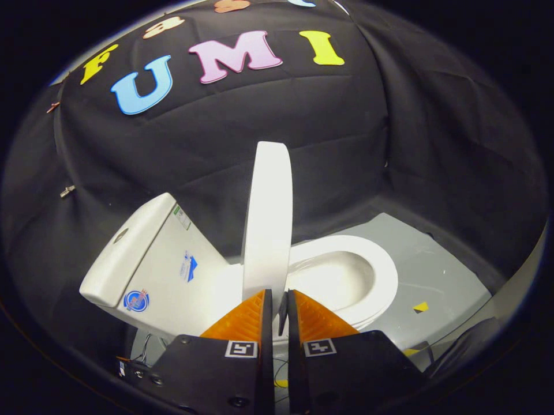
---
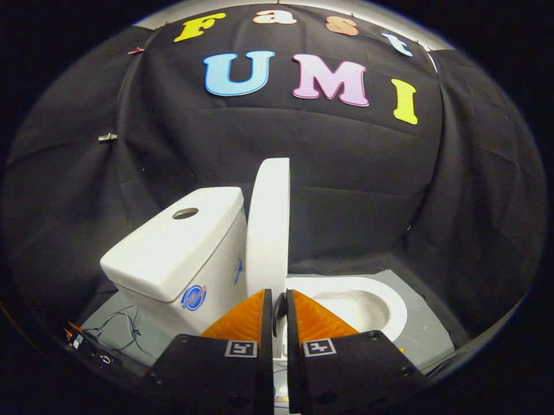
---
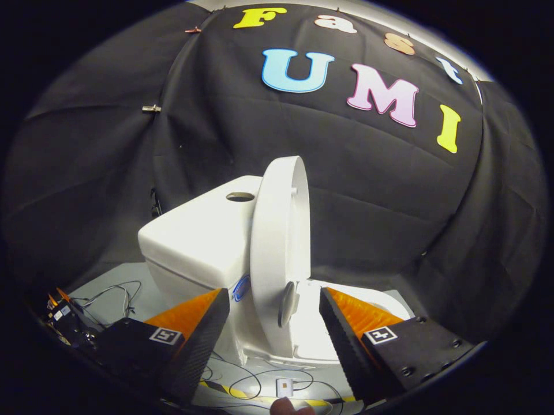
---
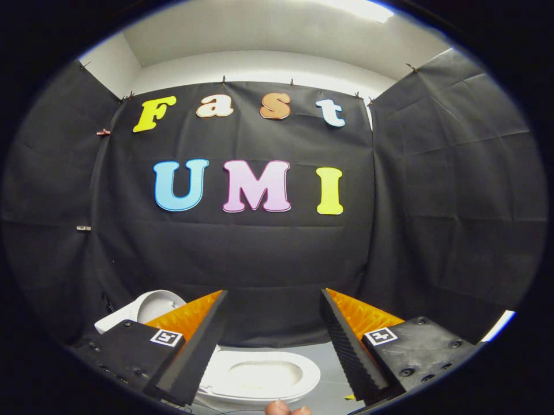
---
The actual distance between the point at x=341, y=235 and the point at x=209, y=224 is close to 0.718 m.
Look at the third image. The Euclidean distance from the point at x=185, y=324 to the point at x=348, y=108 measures 0.886 m.
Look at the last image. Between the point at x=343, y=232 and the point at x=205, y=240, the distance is 0.749 m.
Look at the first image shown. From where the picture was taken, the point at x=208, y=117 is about 0.653 m away.
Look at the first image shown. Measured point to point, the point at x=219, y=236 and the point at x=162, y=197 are 0.647 m apart.
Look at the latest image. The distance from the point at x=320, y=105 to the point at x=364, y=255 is 1.145 m.
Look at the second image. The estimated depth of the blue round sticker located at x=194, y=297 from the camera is 0.209 m.
